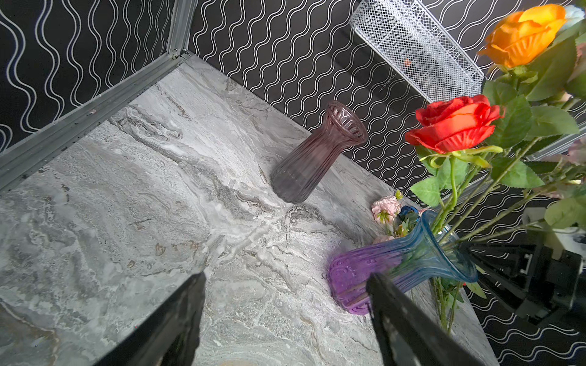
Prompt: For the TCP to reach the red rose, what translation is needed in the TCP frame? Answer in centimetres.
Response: 17.4 right, 3.7 up, 14.9 forward

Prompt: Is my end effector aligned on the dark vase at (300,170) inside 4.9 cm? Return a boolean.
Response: false

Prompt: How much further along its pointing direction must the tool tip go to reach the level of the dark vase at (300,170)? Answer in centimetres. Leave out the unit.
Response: 32.0

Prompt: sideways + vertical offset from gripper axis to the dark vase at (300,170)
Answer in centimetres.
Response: 2.3 right, 10.0 down

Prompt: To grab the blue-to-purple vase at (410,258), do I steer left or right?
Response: right

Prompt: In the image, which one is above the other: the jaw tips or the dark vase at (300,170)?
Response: the dark vase at (300,170)

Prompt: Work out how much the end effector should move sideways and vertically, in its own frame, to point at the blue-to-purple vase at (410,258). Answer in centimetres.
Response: 18.1 right, 15.7 down

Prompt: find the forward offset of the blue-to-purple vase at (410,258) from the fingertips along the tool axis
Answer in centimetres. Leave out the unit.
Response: 15.6

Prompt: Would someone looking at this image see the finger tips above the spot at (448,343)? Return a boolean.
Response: true

